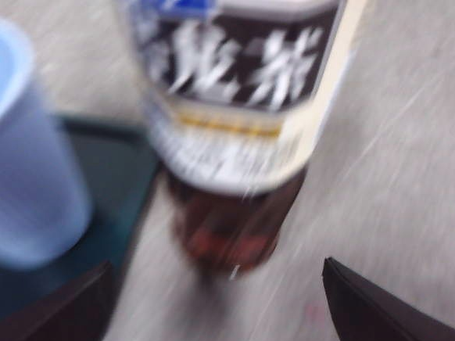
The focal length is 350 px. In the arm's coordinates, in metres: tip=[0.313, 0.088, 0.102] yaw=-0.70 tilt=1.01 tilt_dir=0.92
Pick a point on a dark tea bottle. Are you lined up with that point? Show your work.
Dark tea bottle: at (235, 133)
Where the gripper would land if lowered vertically: (228, 329)
Offset right in the image: about 0.006 m
Offset up in the image: about 0.016 m
Image right, in the arm's axes = (cos(yaw), sin(yaw)) = (cos(-0.70), sin(-0.70)) = (0.765, -0.644)
Image up, in the arm's axes = (-sin(yaw), cos(yaw)) = (0.644, 0.765)
Move = offset right * image right + offset up * image up = 0.006 * (0.765, -0.644) + 0.016 * (0.644, 0.765) = (0.015, 0.008) m
Goal = tip + move = (0.313, 0.088) + (0.015, 0.008) = (0.328, 0.096) m
Distance to move = sqrt(0.015^2 + 0.008^2) = 0.017 m
Lined up (within 0.02 m)? 0.017 < 0.02, so yes
